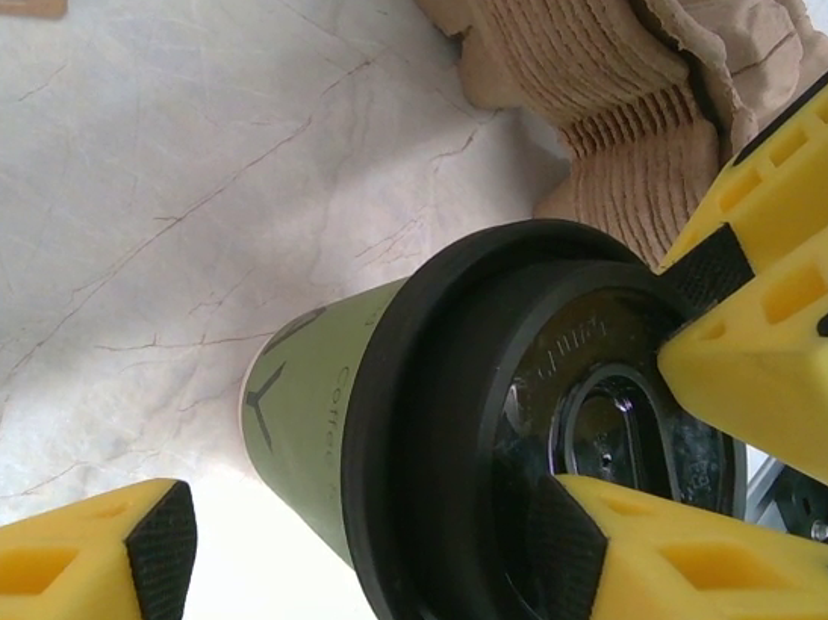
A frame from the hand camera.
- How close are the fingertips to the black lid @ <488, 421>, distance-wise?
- Approximately 25 millimetres.
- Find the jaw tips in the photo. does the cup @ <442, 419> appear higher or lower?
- Higher.
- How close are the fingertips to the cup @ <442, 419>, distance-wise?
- Approximately 19 millimetres.
